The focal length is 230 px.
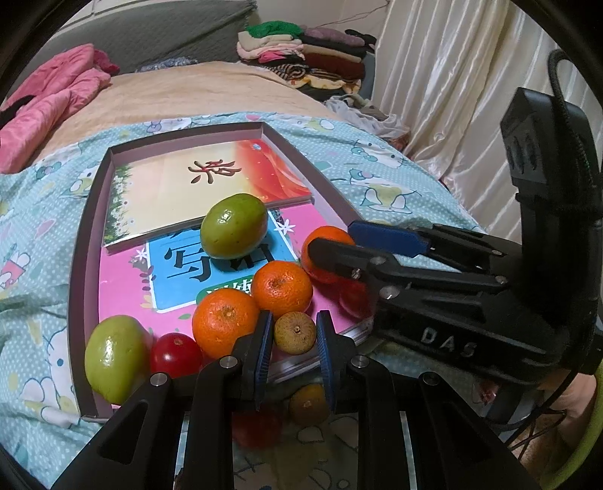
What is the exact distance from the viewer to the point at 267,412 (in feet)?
0.338

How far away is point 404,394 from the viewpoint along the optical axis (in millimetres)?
61

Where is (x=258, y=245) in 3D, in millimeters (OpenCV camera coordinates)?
(-31, -10, 186)

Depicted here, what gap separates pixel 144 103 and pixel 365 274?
2.176ft

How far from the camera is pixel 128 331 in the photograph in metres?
0.093

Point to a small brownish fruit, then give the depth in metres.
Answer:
[295, 333], 0.111 metres

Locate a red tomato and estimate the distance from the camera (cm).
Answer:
(175, 354), 9.6 cm

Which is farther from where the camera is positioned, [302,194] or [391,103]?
[391,103]

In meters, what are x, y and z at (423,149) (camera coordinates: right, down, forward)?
(0.773, -0.666, 1.157)

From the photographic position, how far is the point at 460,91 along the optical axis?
2.569 ft

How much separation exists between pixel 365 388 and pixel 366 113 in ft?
4.789

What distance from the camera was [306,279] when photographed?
14.3 cm

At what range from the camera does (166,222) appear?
6.74 inches

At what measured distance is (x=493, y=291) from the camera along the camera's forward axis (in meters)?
0.073

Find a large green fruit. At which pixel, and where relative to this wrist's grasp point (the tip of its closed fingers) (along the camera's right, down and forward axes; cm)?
(234,225), offset (-4.0, -5.6, 1.6)

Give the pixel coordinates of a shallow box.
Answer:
(81, 264)

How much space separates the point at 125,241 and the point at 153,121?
0.894 feet

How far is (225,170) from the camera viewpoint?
229mm

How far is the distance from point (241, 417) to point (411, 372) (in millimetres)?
124

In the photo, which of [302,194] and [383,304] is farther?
[302,194]

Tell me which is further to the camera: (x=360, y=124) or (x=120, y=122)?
(x=360, y=124)
